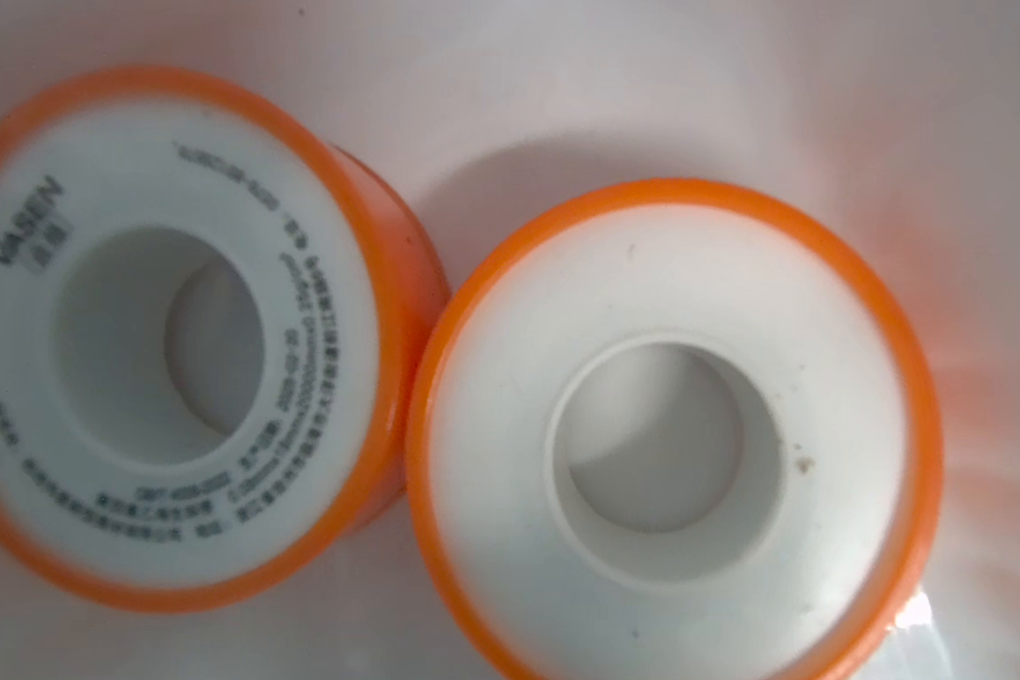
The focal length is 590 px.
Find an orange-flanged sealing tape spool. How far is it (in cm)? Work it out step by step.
Position in the image: (145, 186)
Endpoints: (106, 602), (229, 84)
Size in pixels = √((229 - 106)² + (602 - 84)²) = 532 px
Physical size ≈ 6.9 cm
Depth = focal length · physical size / size in pixels = 590 · 6.9 / 532 = 7.7 cm
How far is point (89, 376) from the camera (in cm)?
8.6
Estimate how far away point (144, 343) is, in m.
0.096
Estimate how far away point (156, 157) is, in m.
0.079
